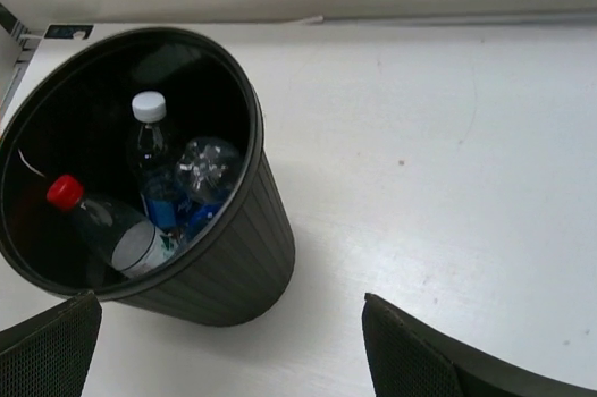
is the red-capped bottle @ (84, 208) more right than the gripper fingers
no

is the white-capped blue-labelled bottle @ (156, 162) more right than the gripper fingers
no

how far forward must the claw go to be level with the white-capped blue-labelled bottle @ (156, 162)
around 282 mm

Project the fingertip-to-red-capped bottle @ (84, 208) vector onto the approach axis: how long is it?
around 228 mm

